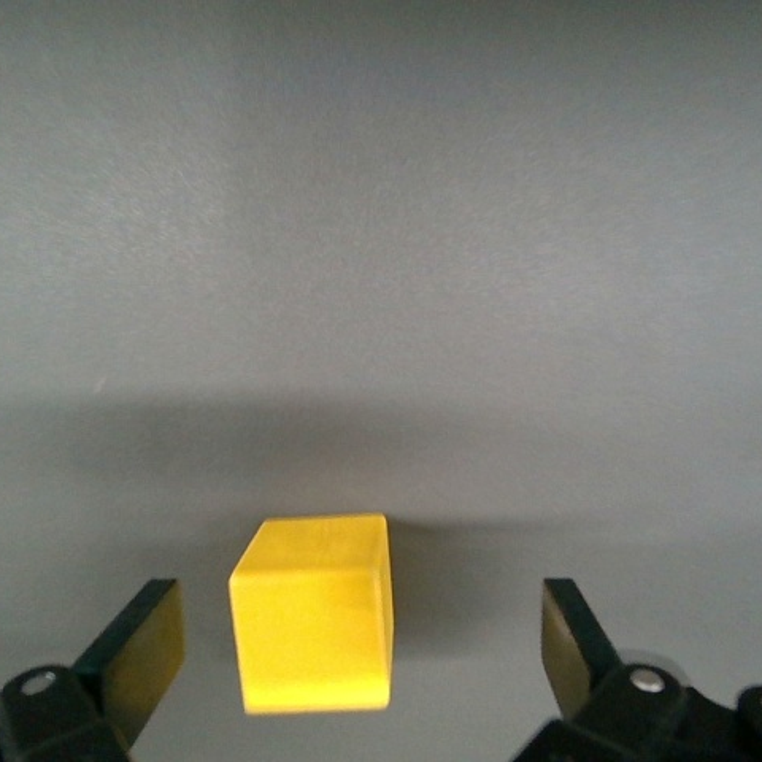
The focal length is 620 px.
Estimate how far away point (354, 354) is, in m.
0.23
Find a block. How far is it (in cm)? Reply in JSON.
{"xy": [311, 610], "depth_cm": 18.9}
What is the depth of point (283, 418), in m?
0.23
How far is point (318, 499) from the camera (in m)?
0.24
